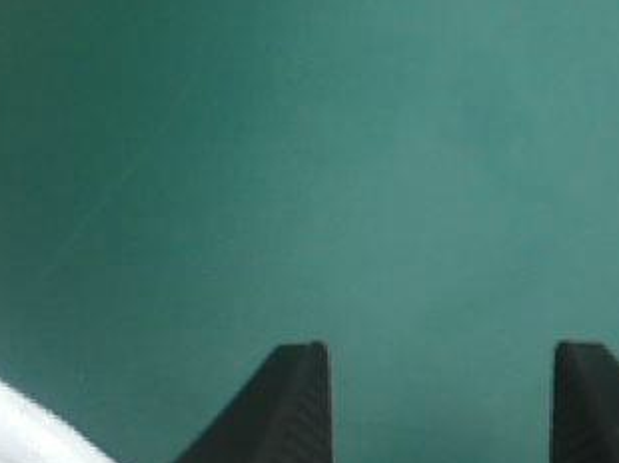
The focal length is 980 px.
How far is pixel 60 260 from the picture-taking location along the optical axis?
26.7 cm

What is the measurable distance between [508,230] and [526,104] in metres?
0.04

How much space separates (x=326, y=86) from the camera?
0.27 metres

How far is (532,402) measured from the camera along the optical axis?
24.6 centimetres

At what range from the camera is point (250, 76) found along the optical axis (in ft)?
0.90

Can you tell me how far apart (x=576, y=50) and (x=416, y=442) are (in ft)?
0.37

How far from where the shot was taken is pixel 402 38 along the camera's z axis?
0.888 ft

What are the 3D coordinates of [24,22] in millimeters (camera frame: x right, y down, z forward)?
(-79, -58, 283)

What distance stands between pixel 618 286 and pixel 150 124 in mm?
132

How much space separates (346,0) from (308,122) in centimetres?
3.8

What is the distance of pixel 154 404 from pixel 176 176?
0.06 m

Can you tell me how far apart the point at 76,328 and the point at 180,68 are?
0.07 metres

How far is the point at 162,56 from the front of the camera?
10.90 inches

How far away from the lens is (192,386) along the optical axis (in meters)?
0.26

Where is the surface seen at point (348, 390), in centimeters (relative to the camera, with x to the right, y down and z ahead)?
(1.0, 4.0, 25.1)

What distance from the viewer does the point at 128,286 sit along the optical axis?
0.864ft

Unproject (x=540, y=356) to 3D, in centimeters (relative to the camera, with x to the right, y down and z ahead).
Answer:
(5.8, 3.2, 24.8)

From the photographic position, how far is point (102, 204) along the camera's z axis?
269mm
